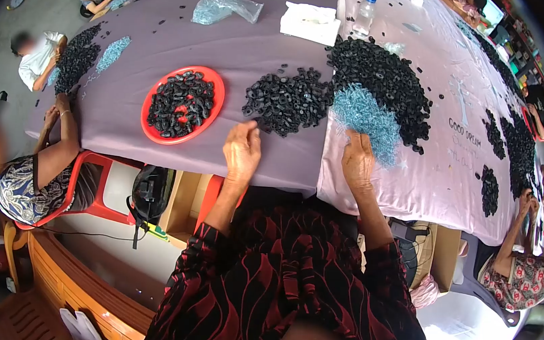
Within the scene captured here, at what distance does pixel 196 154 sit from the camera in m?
0.45

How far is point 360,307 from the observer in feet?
0.67

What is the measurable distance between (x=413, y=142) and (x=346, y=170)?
244 millimetres

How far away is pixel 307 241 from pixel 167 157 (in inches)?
14.23

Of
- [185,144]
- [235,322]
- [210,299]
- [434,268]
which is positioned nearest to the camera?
[235,322]

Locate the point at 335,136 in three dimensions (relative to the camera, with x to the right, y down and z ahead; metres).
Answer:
(0.146, -0.078, 0.459)

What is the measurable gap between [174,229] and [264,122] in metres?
0.70

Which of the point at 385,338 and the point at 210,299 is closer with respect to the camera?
the point at 385,338

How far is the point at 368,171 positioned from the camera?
0.40m

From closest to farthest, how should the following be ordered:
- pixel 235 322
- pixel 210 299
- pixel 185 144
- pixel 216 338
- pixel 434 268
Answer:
pixel 216 338 < pixel 235 322 < pixel 210 299 < pixel 185 144 < pixel 434 268

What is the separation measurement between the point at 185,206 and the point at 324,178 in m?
0.71

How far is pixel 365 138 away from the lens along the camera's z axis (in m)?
0.41

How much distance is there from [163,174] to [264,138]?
681mm

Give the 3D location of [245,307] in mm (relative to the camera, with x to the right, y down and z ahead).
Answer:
(-30, 158, 200)

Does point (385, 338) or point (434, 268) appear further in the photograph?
point (434, 268)

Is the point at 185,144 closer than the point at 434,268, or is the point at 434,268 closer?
the point at 185,144

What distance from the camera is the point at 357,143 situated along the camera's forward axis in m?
0.39

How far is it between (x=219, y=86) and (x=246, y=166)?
0.749 ft

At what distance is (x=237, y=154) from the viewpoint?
0.37 metres

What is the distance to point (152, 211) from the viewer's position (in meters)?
0.85

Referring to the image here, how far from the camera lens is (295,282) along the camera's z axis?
0.739 feet

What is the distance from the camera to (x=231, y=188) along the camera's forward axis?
38.8cm

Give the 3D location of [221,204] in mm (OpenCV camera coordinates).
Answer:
(-96, 64, 383)
